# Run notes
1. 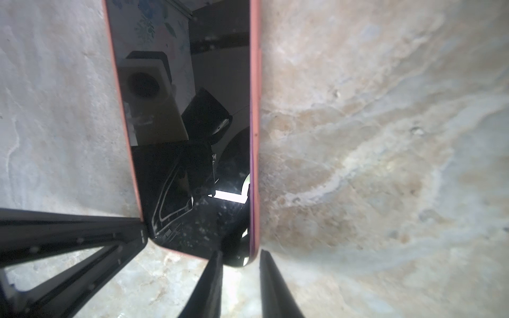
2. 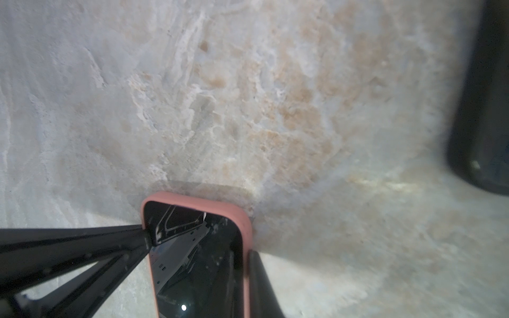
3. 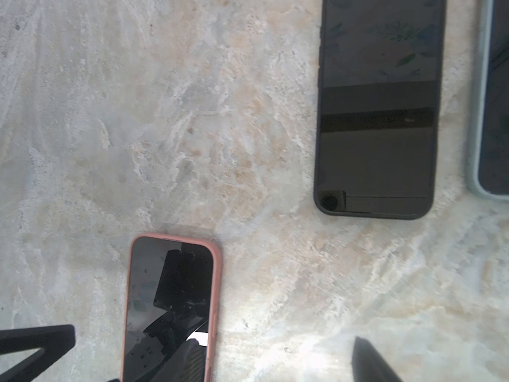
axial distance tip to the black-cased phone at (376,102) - 0.109 m.
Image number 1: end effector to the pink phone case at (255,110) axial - 0.022 m.
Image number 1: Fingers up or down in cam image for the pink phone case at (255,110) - Up.
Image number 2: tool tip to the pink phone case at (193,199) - 0.042 m.
